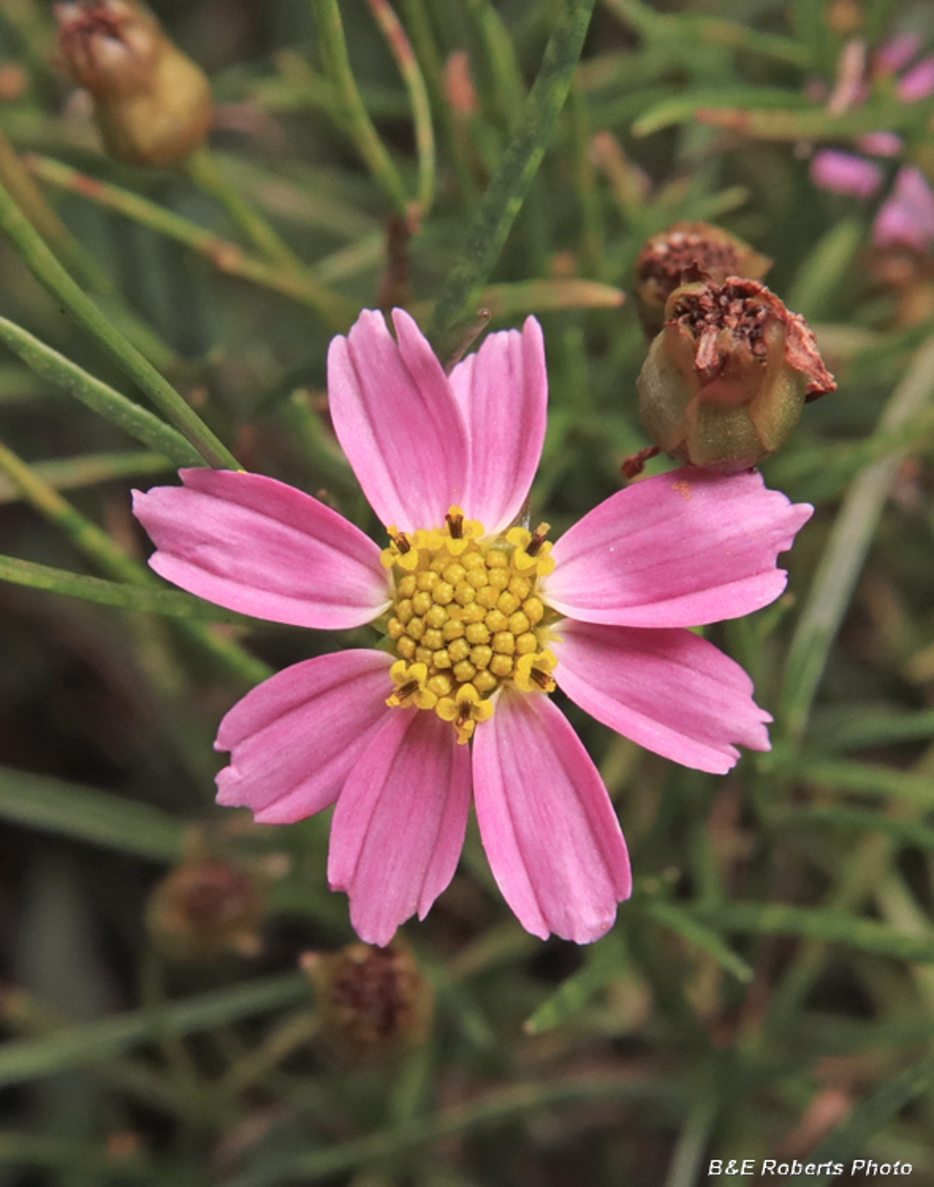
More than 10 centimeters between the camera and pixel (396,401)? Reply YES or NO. NO
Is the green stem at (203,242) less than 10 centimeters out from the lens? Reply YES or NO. YES
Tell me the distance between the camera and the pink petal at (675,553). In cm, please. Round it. 5 centimeters
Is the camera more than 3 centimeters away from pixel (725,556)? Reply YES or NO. YES
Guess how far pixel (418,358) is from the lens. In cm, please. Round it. 5 centimeters
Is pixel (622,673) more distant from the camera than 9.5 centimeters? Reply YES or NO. NO
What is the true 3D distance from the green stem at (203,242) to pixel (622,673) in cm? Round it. 3 centimeters
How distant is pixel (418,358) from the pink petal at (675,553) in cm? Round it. 1 centimeter
